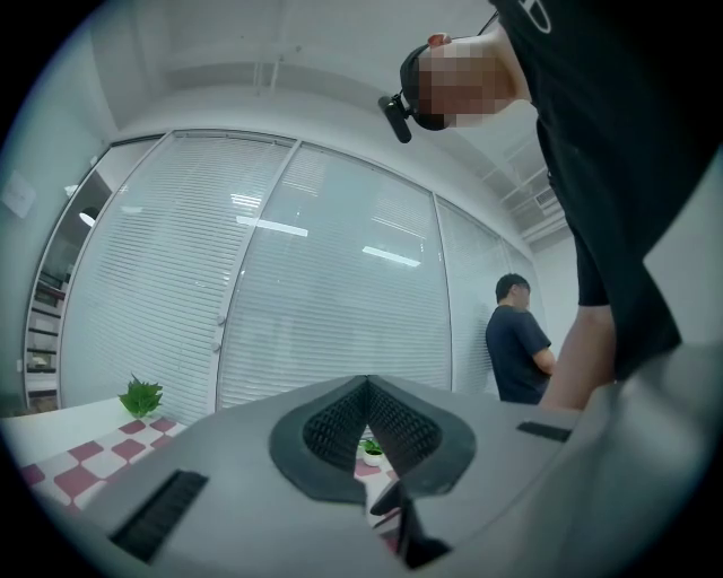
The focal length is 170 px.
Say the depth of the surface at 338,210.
0.839 m, roughly.
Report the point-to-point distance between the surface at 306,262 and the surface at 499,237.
Roughly 2.178 m in a straight line.
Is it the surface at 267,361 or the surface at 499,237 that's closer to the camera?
The surface at 267,361, by the look of it.
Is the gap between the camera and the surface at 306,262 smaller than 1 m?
yes
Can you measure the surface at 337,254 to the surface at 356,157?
~0.762 m
